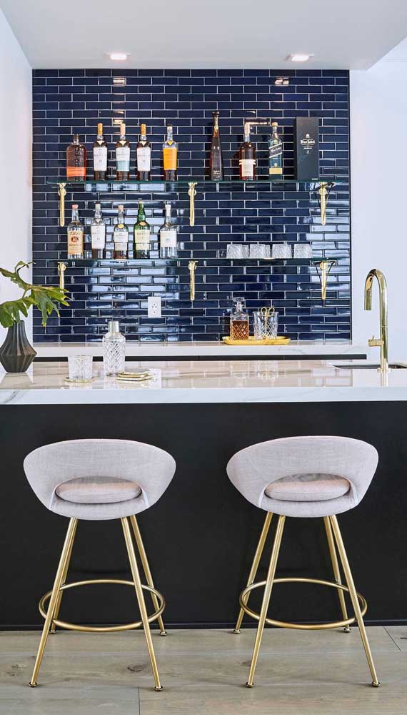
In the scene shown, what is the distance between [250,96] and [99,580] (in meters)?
3.45

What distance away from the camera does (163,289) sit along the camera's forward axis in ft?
15.8

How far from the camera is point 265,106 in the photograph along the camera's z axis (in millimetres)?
4758

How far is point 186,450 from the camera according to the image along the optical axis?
259 centimetres

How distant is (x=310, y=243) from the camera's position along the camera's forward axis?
15.8 feet

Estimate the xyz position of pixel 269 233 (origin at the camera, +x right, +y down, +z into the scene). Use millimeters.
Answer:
(449, -842, 4797)

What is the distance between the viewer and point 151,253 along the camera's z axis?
4.71 m

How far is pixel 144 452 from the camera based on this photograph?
211 cm

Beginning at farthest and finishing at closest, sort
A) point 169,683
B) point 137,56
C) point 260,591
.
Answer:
point 137,56 > point 260,591 > point 169,683

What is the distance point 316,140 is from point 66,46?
168 cm

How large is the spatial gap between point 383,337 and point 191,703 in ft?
5.27

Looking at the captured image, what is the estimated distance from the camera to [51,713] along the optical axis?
2047mm

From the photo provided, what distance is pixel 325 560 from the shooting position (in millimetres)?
2633

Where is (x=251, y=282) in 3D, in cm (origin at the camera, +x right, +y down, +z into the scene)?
(33, -51, 481)

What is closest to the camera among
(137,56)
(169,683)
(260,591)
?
(169,683)

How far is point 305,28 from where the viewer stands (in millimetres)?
3979

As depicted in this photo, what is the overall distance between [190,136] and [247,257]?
2.97 ft

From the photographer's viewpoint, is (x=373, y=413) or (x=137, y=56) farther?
(x=137, y=56)

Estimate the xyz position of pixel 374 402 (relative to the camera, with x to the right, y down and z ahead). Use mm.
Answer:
(628, 164, 2592)

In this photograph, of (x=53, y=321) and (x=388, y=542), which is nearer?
(x=388, y=542)

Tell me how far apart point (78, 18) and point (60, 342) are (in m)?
1.99

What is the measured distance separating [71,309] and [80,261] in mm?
329
